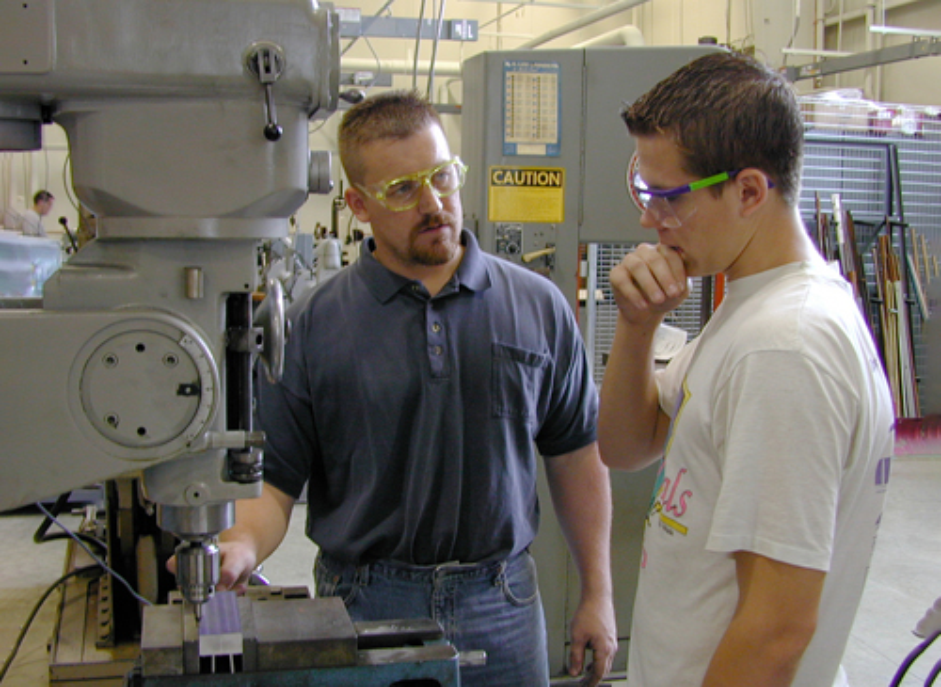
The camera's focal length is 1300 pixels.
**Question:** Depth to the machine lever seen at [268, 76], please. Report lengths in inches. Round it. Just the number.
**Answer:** 53

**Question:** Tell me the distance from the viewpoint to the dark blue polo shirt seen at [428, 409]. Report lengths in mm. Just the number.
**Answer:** 1827

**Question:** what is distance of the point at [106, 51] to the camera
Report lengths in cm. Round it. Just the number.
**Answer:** 133

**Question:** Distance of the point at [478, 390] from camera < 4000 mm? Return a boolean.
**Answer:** True

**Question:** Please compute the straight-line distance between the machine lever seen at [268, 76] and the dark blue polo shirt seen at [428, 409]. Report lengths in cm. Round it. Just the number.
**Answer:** 62

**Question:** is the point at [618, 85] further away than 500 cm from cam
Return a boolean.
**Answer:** False

